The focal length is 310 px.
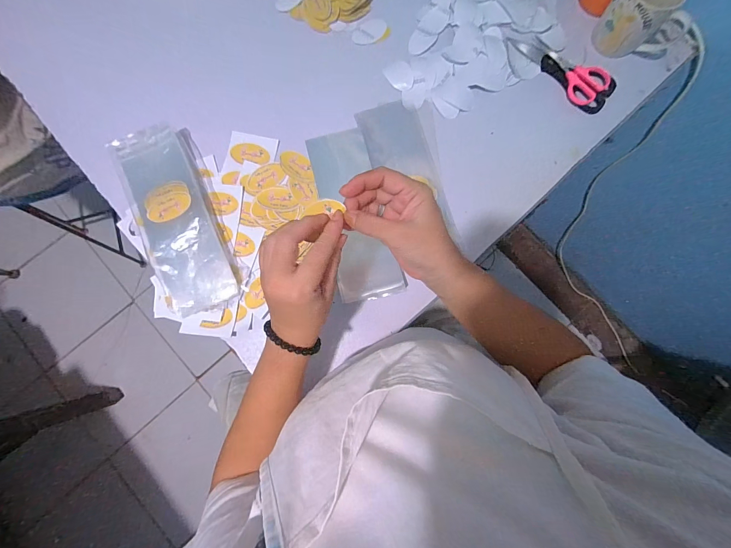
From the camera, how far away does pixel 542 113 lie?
511 mm

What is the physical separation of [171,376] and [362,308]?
110.9cm

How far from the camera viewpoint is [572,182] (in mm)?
1029

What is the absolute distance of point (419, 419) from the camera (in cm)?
25.8

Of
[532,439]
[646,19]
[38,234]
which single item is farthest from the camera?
[38,234]

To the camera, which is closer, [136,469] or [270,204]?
[270,204]

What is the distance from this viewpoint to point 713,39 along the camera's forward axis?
0.512m

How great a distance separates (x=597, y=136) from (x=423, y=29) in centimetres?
34.7

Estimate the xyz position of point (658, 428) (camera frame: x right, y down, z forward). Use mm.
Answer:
(208, 110, 220)

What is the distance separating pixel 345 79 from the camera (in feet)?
1.731

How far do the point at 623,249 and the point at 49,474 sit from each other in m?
1.853

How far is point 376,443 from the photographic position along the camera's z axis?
0.249m

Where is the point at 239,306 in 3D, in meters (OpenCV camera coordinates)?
(-0.187, 0.048, 0.459)

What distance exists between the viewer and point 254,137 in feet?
1.645

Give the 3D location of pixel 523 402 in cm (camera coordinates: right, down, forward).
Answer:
(12.6, 10.3, 24.7)

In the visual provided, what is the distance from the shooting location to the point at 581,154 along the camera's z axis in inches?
19.94

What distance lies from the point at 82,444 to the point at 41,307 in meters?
0.584

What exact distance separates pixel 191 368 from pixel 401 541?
1.244 m

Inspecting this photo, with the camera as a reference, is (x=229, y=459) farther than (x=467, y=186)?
No

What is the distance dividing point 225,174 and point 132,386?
1157 mm

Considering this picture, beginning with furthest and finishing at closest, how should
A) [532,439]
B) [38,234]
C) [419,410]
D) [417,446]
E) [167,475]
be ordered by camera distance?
[38,234]
[167,475]
[419,410]
[417,446]
[532,439]

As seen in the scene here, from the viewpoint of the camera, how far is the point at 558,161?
0.500 m

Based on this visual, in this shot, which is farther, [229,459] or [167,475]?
[167,475]
